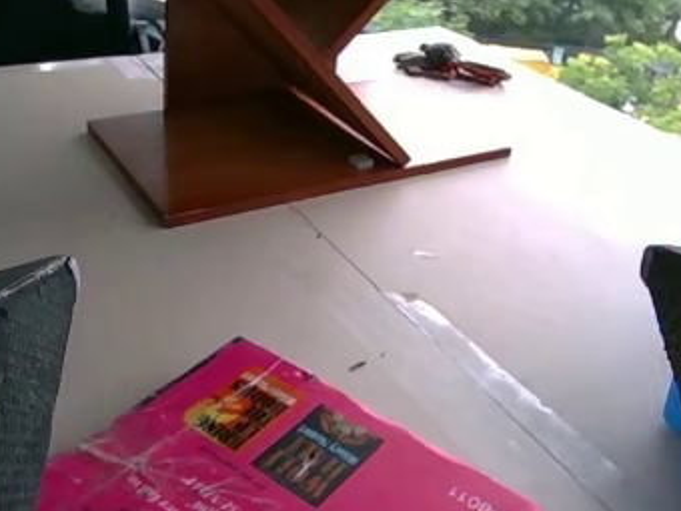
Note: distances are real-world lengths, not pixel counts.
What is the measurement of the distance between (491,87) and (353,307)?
43.2cm

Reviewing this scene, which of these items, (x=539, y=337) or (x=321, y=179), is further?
(x=321, y=179)

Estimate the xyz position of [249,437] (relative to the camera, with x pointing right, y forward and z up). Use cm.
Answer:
(-3.6, 31.2, -7.1)

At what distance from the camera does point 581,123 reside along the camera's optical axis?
2.404ft

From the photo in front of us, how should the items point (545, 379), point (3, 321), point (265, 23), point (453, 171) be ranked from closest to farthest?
point (3, 321) → point (545, 379) → point (265, 23) → point (453, 171)

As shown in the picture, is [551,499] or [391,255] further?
[391,255]

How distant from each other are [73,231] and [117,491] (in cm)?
23.6

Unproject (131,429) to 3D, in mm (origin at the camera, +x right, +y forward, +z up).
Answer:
(-82, 310, -68)

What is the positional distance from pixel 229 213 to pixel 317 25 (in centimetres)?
14.3

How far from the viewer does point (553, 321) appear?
44.7 centimetres

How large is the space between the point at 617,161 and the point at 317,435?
1.462 ft

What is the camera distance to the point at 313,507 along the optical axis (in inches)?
11.21

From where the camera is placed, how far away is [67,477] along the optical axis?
0.940 ft

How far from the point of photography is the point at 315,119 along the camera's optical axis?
0.655 metres

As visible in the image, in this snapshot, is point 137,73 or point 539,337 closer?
point 539,337

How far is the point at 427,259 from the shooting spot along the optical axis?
0.492 m

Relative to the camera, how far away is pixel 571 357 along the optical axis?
0.419 m

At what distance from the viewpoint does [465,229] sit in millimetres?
530

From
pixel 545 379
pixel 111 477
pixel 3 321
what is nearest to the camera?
pixel 3 321

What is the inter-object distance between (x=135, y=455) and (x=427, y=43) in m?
0.686

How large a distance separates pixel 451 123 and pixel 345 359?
0.355m

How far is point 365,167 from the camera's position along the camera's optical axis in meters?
0.581

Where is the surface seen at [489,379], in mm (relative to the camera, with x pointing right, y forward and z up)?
(72, 398, -60)
